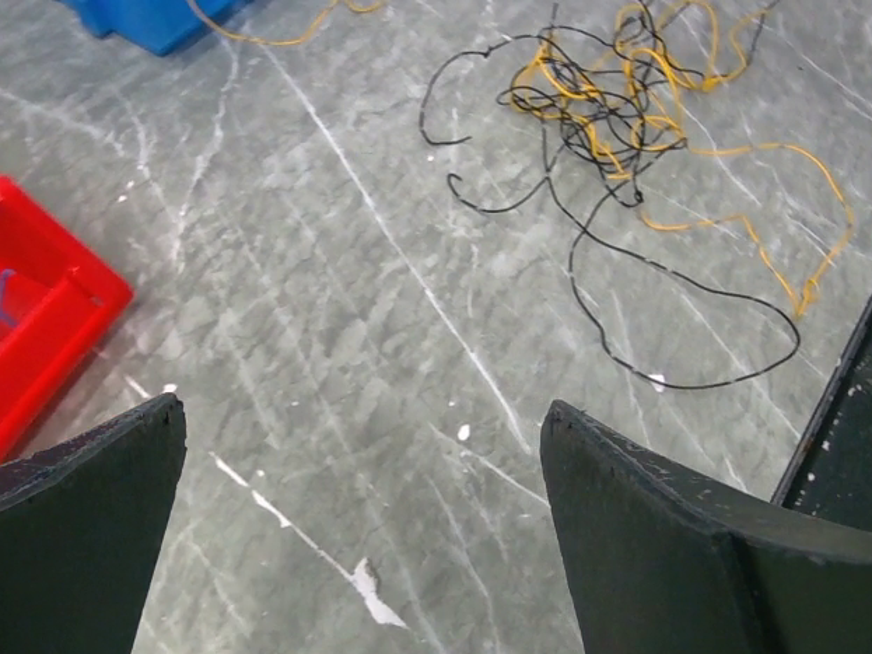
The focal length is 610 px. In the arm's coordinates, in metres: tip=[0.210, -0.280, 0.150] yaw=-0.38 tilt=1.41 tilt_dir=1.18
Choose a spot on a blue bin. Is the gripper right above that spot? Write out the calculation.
Blue bin: at (164, 34)
Where the gripper would land: (350, 530)
Error right in the image ≈ -0.124 m
Error up in the image ≈ 0.279 m
Image right, in the arm's axes = (cos(yaw), sin(yaw)) = (cos(-0.38), sin(-0.38)) = (0.929, -0.371)
Image up, in the arm's axes = (-sin(yaw), cos(yaw)) = (0.371, 0.929)
Move = error right × image right + error up × image up = -0.124 × (0.929, -0.371) + 0.279 × (0.371, 0.929) = (-0.012, 0.305) m
New position = tip + move = (0.210, -0.280) + (-0.012, 0.305) = (0.198, 0.025) m
Length of the move = √((-0.012)² + 0.305²) = 0.305 m
Lined up (within 0.02 m)? 0.305 ≥ 0.02, so no
